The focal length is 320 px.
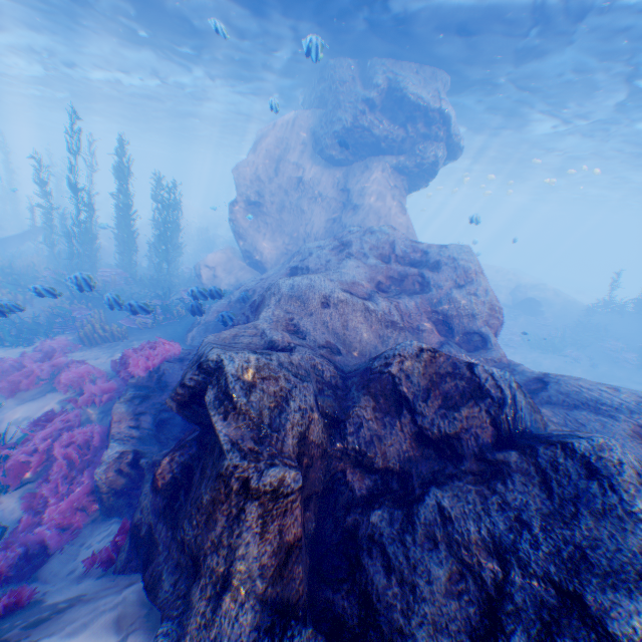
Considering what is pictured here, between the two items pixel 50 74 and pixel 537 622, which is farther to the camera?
pixel 50 74

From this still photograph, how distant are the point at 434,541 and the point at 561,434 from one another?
1.77m

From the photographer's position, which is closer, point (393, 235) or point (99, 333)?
point (393, 235)

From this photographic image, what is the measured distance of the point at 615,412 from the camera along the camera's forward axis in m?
5.25

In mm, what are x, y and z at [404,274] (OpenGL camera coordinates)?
(2544, 1417, -9750)

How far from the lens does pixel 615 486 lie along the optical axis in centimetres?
278

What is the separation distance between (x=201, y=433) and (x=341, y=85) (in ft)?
54.8

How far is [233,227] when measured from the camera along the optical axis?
16500mm

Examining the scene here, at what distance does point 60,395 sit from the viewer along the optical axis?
333 inches

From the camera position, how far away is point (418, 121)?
14523 millimetres

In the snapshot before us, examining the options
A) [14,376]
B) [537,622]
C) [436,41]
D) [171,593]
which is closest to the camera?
[537,622]

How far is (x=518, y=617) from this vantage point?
2.43 metres

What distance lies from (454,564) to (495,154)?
33922 millimetres

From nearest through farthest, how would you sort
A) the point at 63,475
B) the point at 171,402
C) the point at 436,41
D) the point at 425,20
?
1. the point at 171,402
2. the point at 63,475
3. the point at 425,20
4. the point at 436,41

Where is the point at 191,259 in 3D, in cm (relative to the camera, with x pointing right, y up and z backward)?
(-1165, 553, -2880)

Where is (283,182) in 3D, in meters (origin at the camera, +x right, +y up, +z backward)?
(-1.94, 7.17, -16.56)

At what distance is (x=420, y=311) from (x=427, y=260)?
2822 millimetres

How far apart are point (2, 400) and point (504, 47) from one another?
788 inches

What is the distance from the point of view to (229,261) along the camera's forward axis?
16781 mm

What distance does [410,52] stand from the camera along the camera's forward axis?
13703 millimetres

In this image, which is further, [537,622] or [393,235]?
[393,235]

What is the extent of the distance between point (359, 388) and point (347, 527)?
5.60 ft

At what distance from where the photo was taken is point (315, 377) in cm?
484
